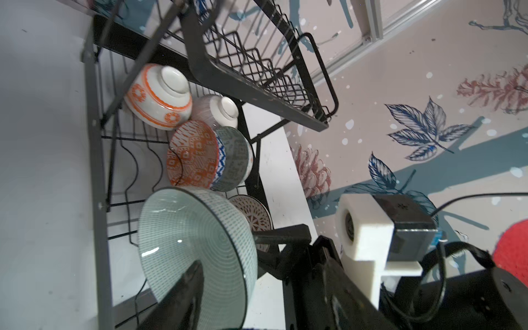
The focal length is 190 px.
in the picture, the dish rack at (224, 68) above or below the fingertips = Above
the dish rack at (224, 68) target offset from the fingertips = Left by 25 mm, up by 84 mm and forward by 80 mm
